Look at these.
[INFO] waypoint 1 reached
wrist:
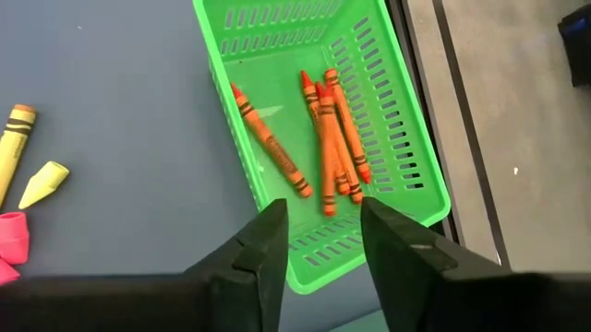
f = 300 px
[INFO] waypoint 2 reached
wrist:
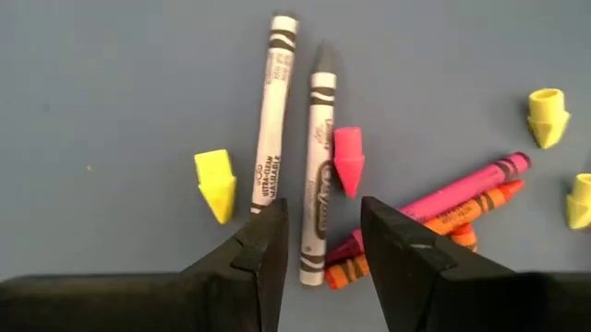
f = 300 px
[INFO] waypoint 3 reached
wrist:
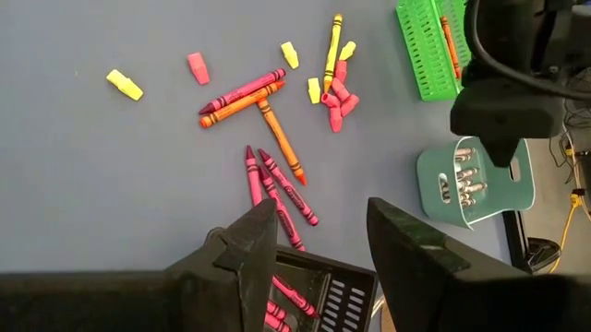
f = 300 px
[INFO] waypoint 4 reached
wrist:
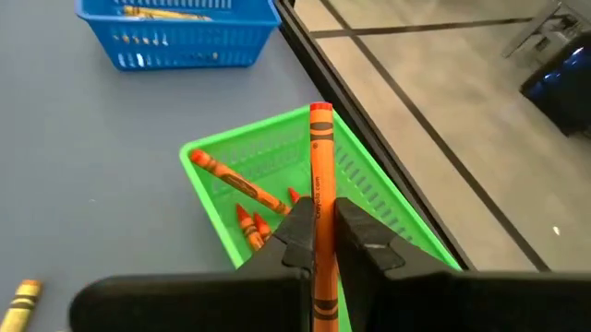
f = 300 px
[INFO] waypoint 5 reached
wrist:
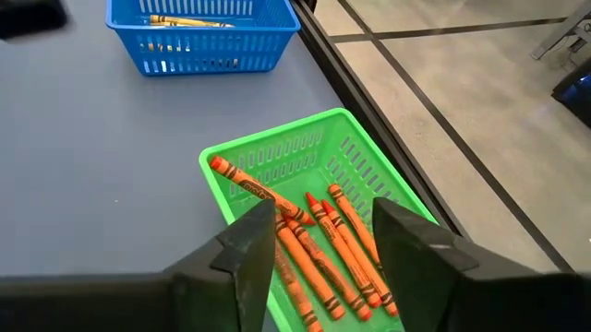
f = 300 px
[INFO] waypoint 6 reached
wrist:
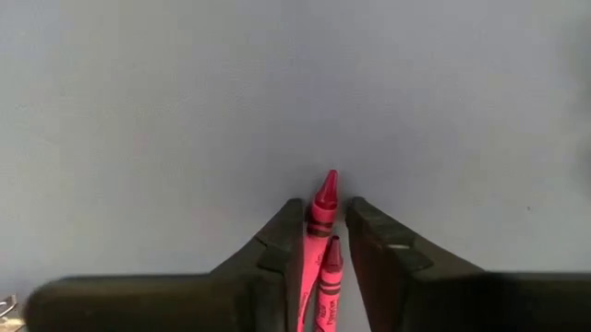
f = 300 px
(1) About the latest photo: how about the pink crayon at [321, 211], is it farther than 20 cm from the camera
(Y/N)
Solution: N.
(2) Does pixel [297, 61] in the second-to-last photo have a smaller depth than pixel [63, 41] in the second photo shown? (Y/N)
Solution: N.
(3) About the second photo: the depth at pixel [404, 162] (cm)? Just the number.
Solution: 12.0
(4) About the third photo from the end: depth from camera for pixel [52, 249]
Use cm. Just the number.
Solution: 17.6
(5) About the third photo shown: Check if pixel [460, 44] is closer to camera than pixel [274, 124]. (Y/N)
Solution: N.
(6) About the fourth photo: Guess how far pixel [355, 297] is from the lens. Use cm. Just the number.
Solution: 7.8
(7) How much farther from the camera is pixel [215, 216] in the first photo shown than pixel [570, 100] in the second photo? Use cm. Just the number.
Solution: 5.4
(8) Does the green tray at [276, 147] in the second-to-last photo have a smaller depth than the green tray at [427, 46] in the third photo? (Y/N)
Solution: Y.
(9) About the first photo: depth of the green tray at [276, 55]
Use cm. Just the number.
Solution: 21.0
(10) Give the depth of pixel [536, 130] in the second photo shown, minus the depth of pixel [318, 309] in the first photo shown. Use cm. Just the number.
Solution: -7.6
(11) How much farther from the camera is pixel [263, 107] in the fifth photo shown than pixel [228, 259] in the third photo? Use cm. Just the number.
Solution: 22.0
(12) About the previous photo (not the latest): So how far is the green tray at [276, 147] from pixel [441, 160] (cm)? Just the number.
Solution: 140.7
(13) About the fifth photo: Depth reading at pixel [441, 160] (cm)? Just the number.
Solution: 141.8
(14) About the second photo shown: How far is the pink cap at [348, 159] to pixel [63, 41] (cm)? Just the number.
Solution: 10.4
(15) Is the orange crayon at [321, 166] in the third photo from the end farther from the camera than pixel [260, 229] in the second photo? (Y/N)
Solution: Y.
